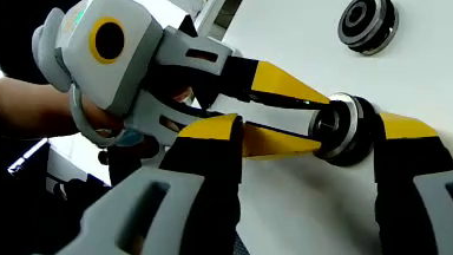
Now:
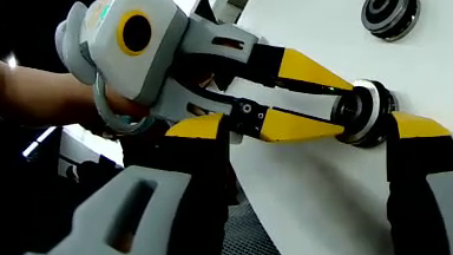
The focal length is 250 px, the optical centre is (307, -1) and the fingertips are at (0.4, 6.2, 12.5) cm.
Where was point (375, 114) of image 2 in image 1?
[353, 128]
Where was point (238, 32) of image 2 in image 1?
[213, 45]
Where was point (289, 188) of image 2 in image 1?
[269, 207]
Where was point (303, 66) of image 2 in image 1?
[278, 79]
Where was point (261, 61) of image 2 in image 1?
[234, 74]
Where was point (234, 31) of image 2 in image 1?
[208, 43]
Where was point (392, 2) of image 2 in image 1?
[368, 15]
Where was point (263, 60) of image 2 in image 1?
[236, 73]
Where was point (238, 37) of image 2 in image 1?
[212, 49]
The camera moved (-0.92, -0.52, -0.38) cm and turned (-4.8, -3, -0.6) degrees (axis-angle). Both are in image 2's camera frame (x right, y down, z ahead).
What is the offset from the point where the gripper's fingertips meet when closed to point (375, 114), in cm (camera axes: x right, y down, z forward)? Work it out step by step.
Match in image 1: (353, 128)
Lens distortion: too large to triangulate
Estimated depth ≈ 12.2 cm
Right of the camera ≈ 3.7 cm
Down from the camera ≈ 6.2 cm
Offset = (right, down, depth) - fingertips = (3.7, 6.2, 12.2) - (0.4, 6.2, 12.5) = (3.3, 0.0, -0.3) cm
Would the fingertips close on that exact spot? maybe
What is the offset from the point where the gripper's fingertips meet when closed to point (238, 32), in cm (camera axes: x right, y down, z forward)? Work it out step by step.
Match in image 1: (213, 45)
Lens distortion: too large to triangulate
Estimated depth ≈ 16.7 cm
Right of the camera ≈ -4.8 cm
Down from the camera ≈ 2.3 cm
Offset = (right, down, depth) - fingertips = (-4.8, 2.3, 16.7) - (0.4, 6.2, 12.5) = (-5.2, -3.9, 4.2) cm
Would the fingertips close on that exact spot? no
